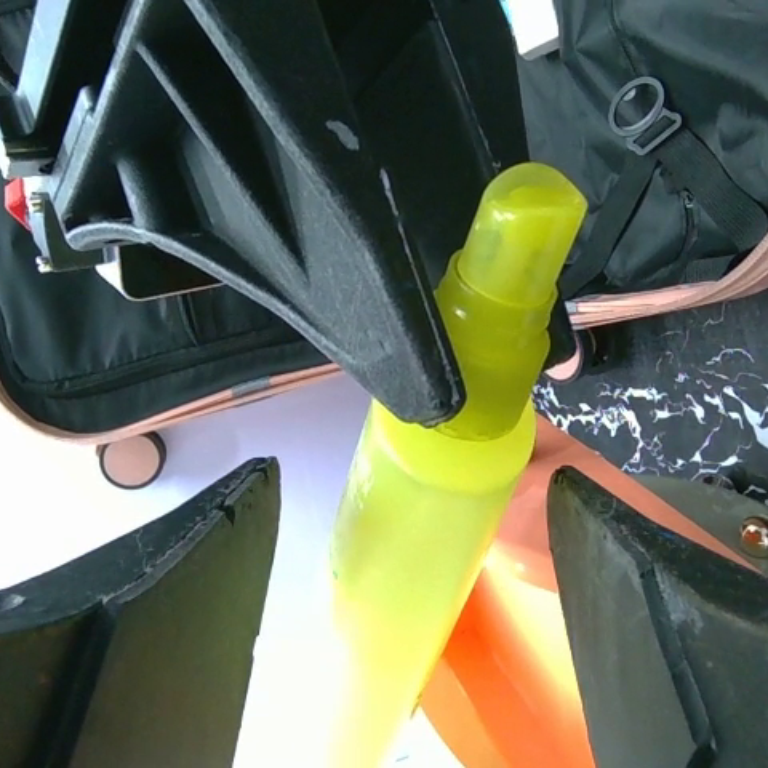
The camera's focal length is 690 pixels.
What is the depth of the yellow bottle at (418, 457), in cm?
12.1
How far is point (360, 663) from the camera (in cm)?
15.7
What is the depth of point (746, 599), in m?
0.076
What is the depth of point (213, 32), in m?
0.099
